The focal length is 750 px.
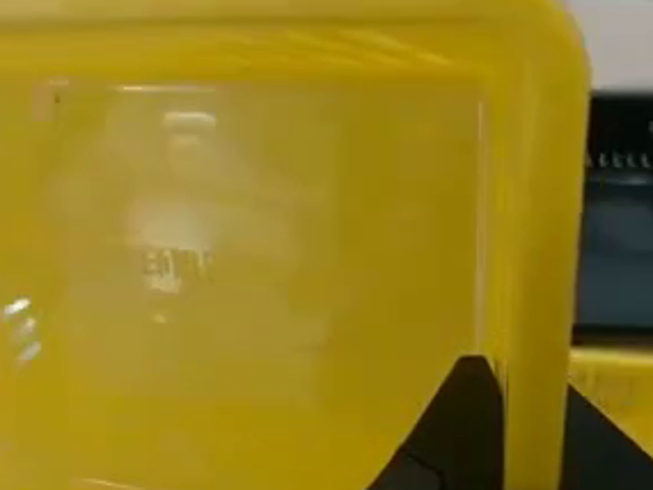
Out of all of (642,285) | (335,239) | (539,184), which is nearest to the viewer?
(539,184)

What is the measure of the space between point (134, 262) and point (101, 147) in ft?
0.10

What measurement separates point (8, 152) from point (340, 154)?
0.282 feet

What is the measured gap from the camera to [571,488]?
6.4cm

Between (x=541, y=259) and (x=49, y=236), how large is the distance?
0.535ft

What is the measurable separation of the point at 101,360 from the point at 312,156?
81 mm

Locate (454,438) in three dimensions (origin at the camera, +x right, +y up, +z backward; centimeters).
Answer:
(1.3, -2.0, -7.4)

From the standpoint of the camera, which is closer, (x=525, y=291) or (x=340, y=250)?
(x=525, y=291)

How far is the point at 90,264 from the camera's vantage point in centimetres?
19.8

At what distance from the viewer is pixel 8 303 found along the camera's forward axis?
0.675 feet

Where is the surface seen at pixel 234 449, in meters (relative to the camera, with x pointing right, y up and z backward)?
(-0.023, -0.053, -0.194)

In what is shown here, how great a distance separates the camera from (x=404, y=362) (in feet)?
0.59

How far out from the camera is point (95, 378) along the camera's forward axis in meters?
0.20

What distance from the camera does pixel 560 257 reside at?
0.06 meters

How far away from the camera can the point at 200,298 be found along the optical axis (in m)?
0.19

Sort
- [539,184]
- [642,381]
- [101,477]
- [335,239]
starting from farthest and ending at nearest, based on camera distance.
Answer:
1. [642,381]
2. [101,477]
3. [335,239]
4. [539,184]

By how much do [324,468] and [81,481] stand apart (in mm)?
70

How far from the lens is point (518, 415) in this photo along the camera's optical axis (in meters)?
0.07

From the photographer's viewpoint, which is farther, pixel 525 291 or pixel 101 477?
pixel 101 477

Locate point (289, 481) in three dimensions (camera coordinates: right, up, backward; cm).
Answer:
(-0.9, -6.1, -19.0)

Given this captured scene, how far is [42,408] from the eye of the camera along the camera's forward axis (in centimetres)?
20.9

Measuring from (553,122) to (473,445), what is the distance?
3.3 centimetres

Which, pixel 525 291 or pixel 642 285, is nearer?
pixel 525 291
